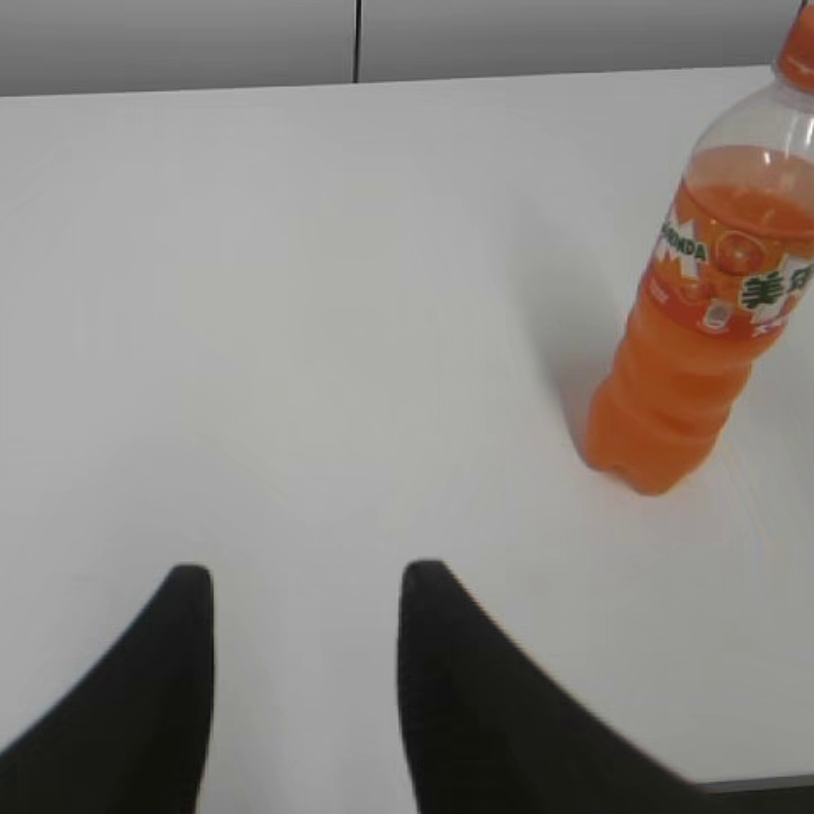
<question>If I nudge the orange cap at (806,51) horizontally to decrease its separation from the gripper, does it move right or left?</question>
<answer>left</answer>
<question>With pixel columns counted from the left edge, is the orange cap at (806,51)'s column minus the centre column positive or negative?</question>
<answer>positive</answer>
